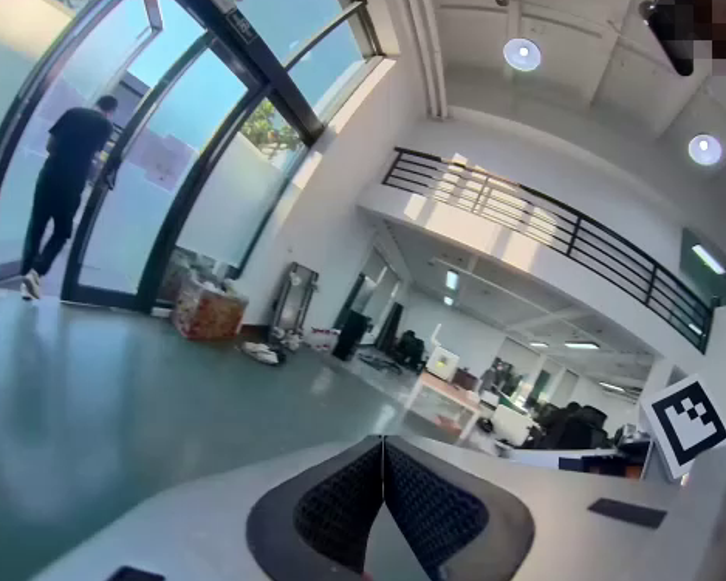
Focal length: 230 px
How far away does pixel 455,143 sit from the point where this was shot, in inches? 135.2 in
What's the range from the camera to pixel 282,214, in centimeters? 264.5 cm
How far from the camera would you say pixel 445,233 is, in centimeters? 318.0 cm
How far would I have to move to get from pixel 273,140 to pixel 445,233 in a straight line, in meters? 2.444 m
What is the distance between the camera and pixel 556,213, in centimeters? 283.8 cm
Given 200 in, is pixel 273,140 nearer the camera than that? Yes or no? yes
